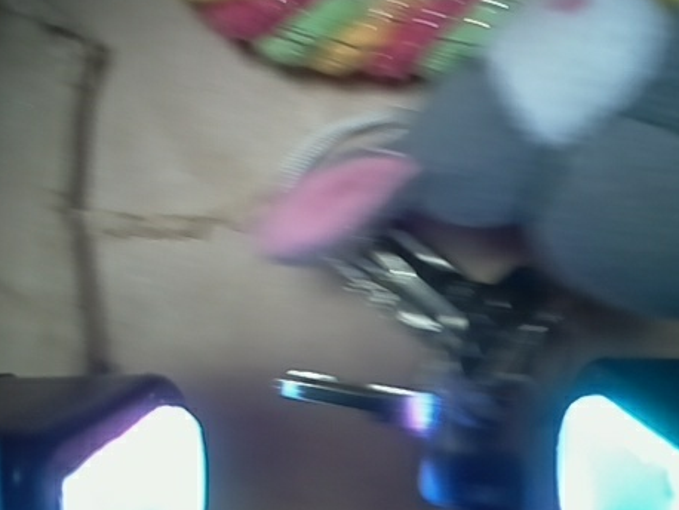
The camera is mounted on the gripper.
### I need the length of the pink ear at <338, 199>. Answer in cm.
2.5

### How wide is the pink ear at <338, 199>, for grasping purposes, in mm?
11

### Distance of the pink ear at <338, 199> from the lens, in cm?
7.1

